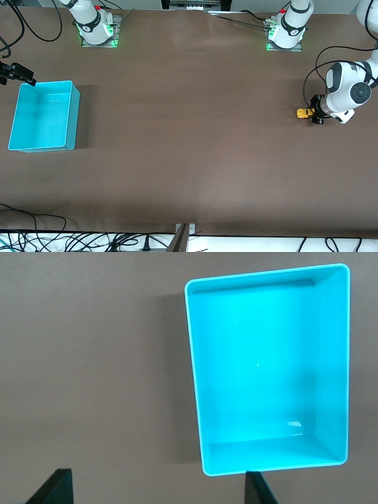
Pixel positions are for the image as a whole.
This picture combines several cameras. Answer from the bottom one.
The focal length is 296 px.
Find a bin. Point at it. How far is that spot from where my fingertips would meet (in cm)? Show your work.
Where the fingertips would meet: at (161, 477), depth ≈ 16.4 cm
Bin: at (270, 370), depth ≈ 55.6 cm
Ahead = object depth − fingertip depth = 55.6 − 16.4 = 39.2 cm
Right of the fingertips ≈ 18.0 cm
Down from the fingertips ≈ -6.0 cm
Distance = √(ahead² + right² + down²) = √(39.2² + 18.0² + (-6.0)²) = 43.6 cm
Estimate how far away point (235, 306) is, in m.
0.535
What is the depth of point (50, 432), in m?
0.594
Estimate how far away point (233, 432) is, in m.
0.583
